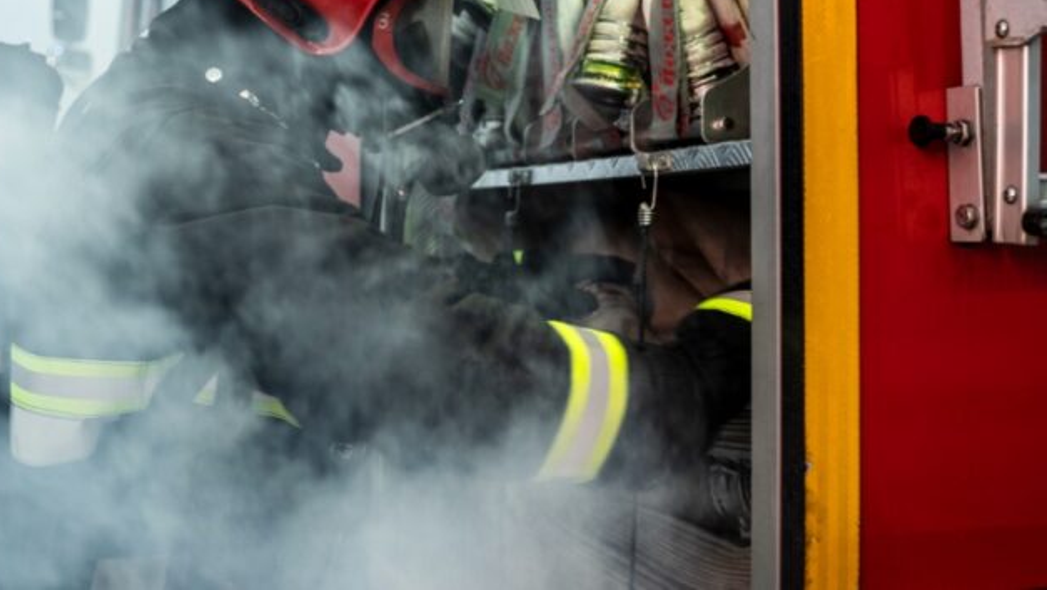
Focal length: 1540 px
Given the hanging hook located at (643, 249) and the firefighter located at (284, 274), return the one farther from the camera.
The hanging hook

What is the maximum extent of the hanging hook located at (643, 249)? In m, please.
0.18 m

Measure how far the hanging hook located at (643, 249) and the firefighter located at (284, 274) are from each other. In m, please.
0.44 m

